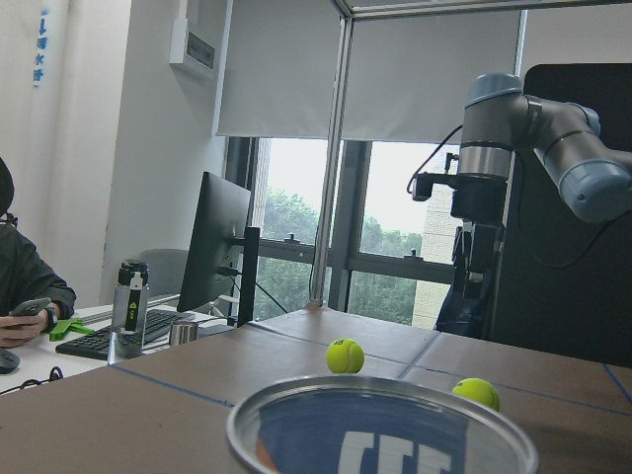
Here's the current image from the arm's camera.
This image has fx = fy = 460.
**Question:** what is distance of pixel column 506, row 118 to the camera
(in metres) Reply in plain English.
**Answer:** Pixel column 506, row 118 lies at roughly 0.621m from the camera.

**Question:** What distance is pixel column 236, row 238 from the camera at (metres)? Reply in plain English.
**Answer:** From the viewpoint of this photo, pixel column 236, row 238 is 1.285m away.

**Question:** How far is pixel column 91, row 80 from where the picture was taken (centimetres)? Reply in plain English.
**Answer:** Looking through the camera, pixel column 91, row 80 is about 224.6cm away.

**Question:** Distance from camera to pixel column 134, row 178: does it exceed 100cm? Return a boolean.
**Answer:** true

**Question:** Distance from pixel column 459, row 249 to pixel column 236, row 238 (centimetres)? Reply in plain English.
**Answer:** Taking depth into account, pixel column 236, row 238 and pixel column 459, row 249 are 75.1cm apart.

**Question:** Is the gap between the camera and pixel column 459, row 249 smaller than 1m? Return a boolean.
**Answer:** true

